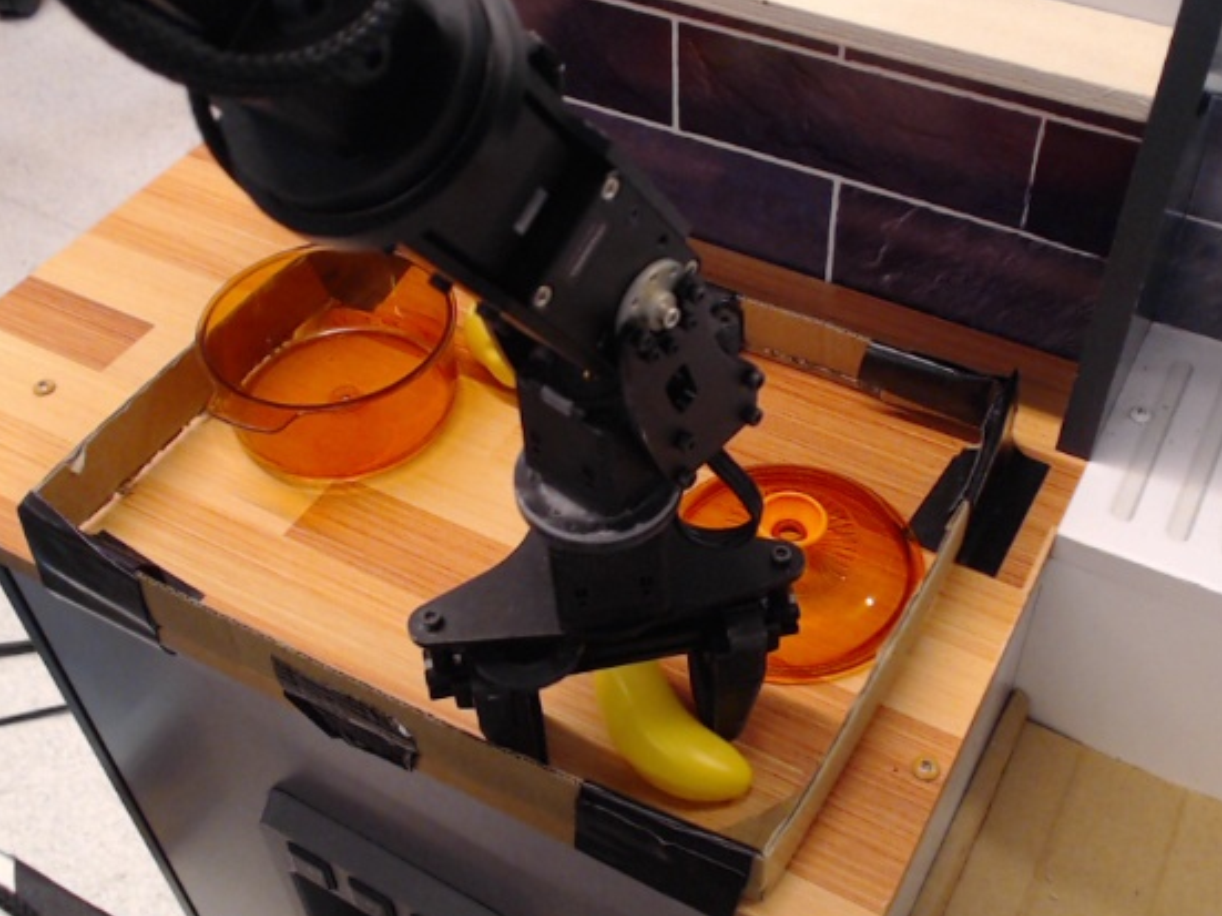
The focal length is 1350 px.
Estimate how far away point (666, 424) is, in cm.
27.8
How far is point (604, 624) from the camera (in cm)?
33.9
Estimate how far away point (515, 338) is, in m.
0.293
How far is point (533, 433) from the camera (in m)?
0.299
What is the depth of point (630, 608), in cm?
33.7
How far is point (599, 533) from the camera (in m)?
0.303
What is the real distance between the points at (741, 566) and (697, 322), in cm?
10.2
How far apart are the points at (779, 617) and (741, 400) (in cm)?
8.6
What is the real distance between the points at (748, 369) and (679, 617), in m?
0.078
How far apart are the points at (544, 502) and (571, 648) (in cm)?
6.3
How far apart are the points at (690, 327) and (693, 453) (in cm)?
3.8
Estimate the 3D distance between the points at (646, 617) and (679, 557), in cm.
2.1
